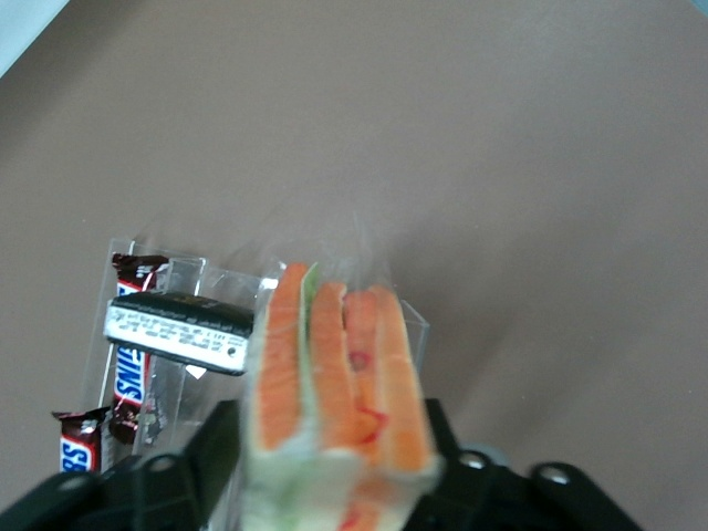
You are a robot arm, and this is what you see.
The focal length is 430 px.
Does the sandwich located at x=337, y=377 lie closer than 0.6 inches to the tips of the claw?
No
